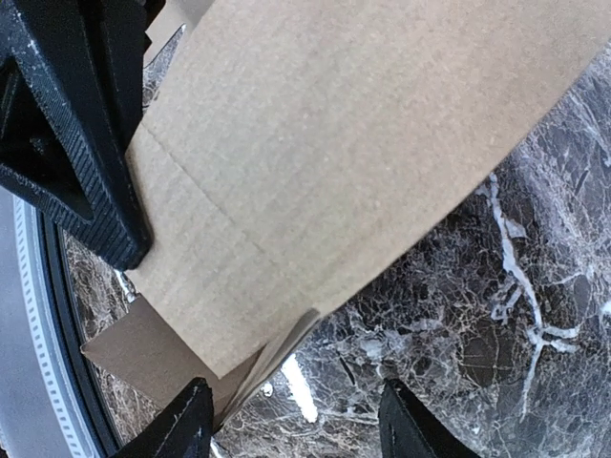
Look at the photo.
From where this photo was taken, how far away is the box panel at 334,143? 54 millimetres
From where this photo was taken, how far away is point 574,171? 128 millimetres
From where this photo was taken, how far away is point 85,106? 60 millimetres
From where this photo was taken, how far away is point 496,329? 139 millimetres
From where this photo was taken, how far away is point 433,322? 152 millimetres
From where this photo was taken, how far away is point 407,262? 159 millimetres
